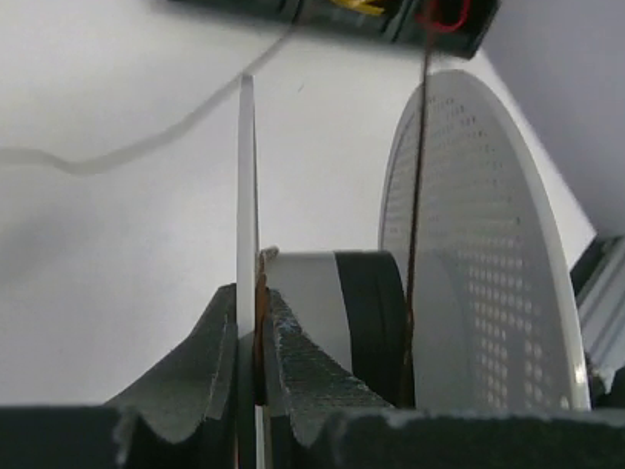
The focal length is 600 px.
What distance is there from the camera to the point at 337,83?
0.596 metres

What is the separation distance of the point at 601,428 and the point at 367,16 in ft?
1.946

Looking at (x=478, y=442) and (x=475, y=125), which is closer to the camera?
(x=478, y=442)

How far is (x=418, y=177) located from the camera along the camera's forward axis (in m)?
0.221

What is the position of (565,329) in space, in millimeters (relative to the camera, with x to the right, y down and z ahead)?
(61, 23, 152)

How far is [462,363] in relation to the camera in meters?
0.200

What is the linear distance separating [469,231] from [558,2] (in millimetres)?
628

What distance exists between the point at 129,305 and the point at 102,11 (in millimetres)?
238

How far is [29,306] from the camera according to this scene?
0.387m

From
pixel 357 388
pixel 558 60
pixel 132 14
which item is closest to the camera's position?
pixel 357 388

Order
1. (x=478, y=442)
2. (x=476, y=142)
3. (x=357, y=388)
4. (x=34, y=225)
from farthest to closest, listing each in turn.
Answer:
(x=34, y=225) > (x=476, y=142) > (x=357, y=388) > (x=478, y=442)

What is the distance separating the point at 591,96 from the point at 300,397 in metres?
0.773

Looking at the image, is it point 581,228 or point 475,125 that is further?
point 581,228

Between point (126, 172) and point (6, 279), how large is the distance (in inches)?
4.67

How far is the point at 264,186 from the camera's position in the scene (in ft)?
1.703

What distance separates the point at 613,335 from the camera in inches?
29.43

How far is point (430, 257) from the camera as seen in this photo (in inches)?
8.75

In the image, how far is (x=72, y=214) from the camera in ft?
1.375

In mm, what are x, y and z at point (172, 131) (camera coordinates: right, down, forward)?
(-114, -84, 482)

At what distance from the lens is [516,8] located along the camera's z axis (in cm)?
74.7

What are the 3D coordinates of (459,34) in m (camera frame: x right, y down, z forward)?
(0.156, -0.213, 0.655)

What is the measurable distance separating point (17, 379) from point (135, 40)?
0.915 feet

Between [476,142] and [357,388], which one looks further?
[476,142]
